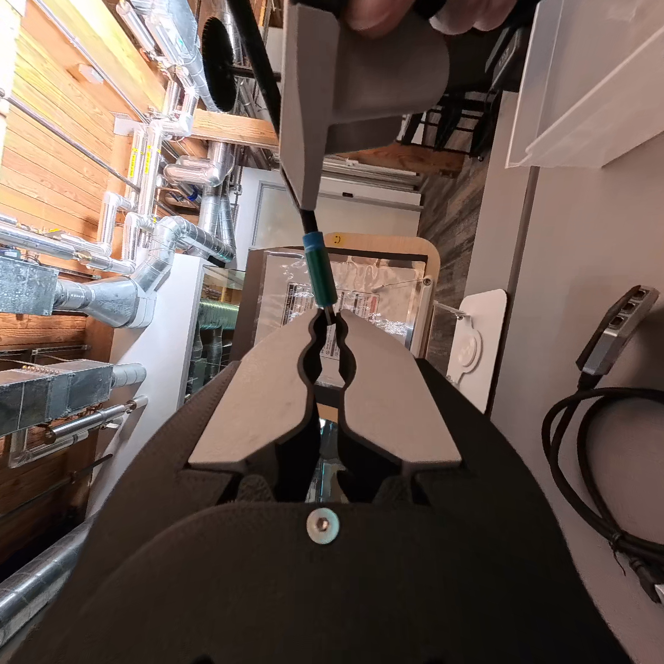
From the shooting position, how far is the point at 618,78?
0.210 metres

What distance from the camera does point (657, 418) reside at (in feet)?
0.742

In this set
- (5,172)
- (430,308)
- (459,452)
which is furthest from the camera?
(5,172)

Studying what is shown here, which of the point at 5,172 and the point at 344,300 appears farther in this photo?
the point at 5,172

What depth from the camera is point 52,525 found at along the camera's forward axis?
9.034 ft

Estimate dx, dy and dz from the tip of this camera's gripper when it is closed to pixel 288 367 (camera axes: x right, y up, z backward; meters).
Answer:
(-0.014, -0.021, 0.052)

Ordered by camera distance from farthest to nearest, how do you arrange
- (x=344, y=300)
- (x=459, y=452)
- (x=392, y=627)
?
(x=344, y=300), (x=459, y=452), (x=392, y=627)

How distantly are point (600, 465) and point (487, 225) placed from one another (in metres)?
0.460

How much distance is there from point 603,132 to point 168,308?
315.1cm

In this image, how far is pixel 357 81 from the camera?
0.095 metres

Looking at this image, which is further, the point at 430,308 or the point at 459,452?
the point at 430,308

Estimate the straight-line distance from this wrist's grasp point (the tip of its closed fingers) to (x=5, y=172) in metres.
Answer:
3.124

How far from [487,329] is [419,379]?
1.552ft

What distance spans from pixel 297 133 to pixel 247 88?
4331 mm

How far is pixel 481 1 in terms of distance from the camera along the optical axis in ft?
0.358

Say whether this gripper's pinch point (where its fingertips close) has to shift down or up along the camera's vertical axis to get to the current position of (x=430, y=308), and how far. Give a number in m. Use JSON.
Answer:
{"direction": "up", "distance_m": 0.028}

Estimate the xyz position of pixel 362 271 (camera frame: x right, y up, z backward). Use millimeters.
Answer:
(54, 107, -491)

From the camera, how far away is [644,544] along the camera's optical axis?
0.211 metres

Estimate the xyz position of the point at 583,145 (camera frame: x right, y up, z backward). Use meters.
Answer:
(0.258, 0.192, -0.286)

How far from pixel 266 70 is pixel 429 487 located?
0.136 meters

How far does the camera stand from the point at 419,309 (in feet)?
1.450

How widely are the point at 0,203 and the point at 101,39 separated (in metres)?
1.336

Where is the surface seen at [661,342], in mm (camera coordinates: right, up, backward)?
(275, -9, -233)

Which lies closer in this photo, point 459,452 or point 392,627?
point 392,627

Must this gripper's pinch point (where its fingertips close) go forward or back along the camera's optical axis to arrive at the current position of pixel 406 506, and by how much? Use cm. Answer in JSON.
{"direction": "back", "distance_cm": 9.1}

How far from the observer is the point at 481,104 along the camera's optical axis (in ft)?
5.387

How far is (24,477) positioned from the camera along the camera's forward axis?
2.448 m
